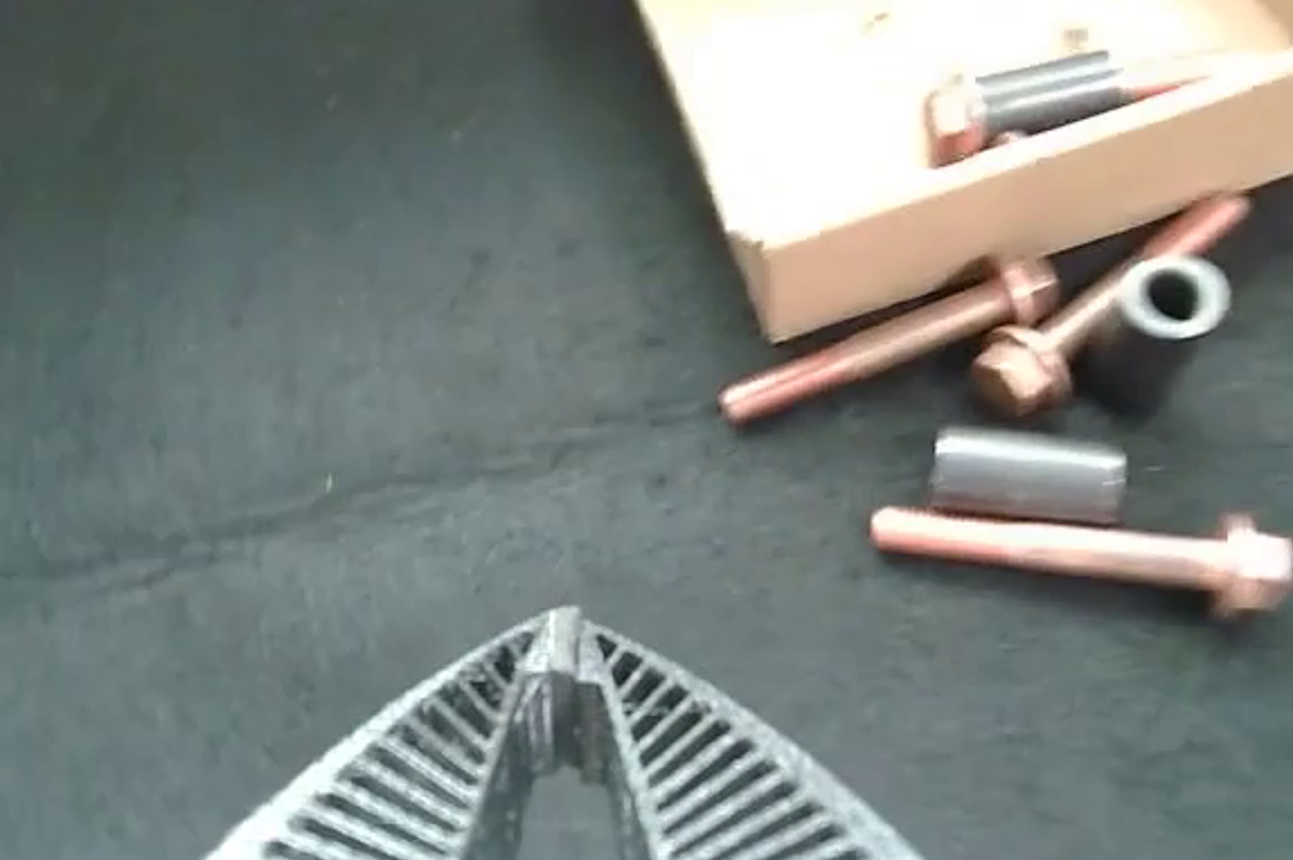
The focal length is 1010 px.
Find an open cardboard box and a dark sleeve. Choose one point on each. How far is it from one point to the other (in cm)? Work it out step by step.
Open cardboard box: pixel (899, 215), depth ≈ 20.3 cm
Dark sleeve: pixel (1028, 473), depth ≈ 19.6 cm
Offset across the image ≈ 5.7 cm
Depth offset = 20.3 − 19.6 = 0.7 cm
Total distance = √(offset across the image² + depth offset²) = √(5.7² + 0.7²) = 5.7 cm
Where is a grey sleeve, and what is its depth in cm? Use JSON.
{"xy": [1174, 300], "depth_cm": 19.8}
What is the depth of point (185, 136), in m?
0.300
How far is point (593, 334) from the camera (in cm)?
24.5
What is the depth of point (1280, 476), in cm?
20.0
